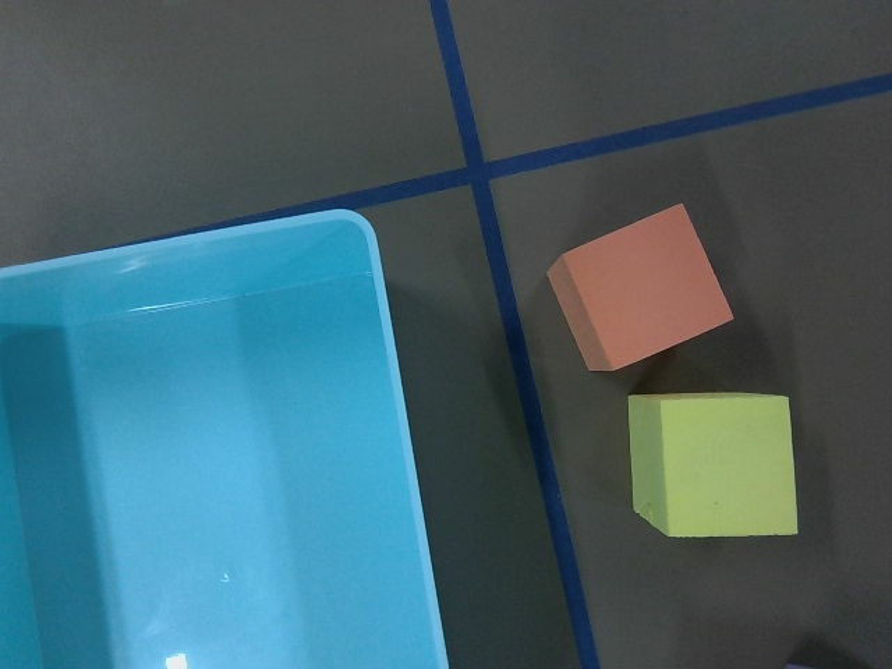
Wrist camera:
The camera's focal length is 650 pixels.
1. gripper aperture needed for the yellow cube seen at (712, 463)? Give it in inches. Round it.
3 inches
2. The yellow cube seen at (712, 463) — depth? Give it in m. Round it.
0.30 meters
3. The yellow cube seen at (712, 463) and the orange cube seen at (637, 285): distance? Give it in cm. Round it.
9 centimeters
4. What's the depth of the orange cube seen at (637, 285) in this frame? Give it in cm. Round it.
30 centimeters
